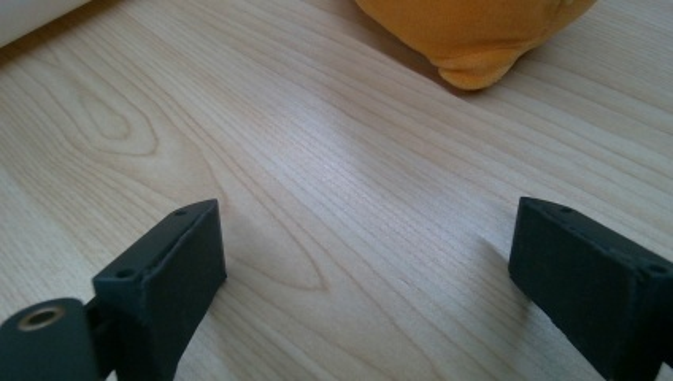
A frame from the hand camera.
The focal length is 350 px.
How far off is the spot at x=591, y=157 from whoever took this picture? Around 12.0 cm.
Which has the larger depth value, the spot at x=269, y=123 or the spot at x=521, y=335? The spot at x=269, y=123 is more distant.
How far does the spot at x=262, y=324 sit from the spot at x=521, y=335? ~7.0 cm
Estimate the distance between the camera and the spot at x=123, y=221. The camera is 10.8 cm from the spot at x=123, y=221.
depth of the spot at x=262, y=324 The camera is 9.4 cm from the spot at x=262, y=324.
From where this photo was taken, how far away is the spot at x=669, y=173? Around 11.7 cm.
dist the spot at x=123, y=221 to the spot at x=269, y=123? Around 5.8 cm.
